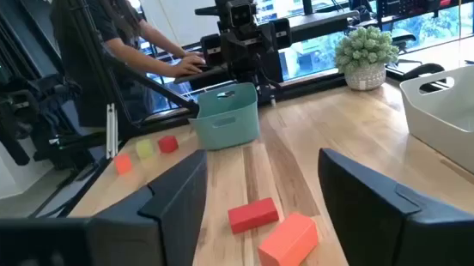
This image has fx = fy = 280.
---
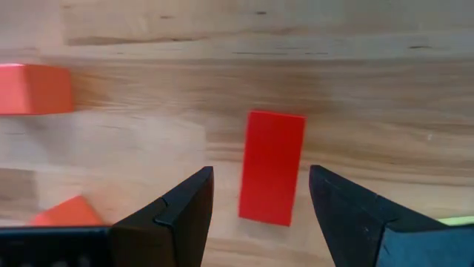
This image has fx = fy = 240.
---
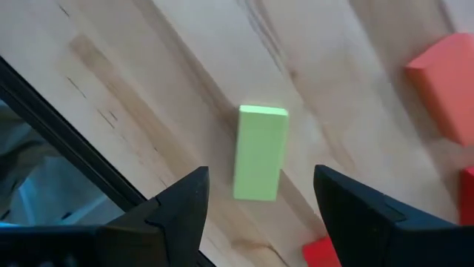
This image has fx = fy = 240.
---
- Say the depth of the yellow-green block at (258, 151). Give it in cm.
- 15.2cm
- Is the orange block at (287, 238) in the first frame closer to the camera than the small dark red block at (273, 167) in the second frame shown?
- no
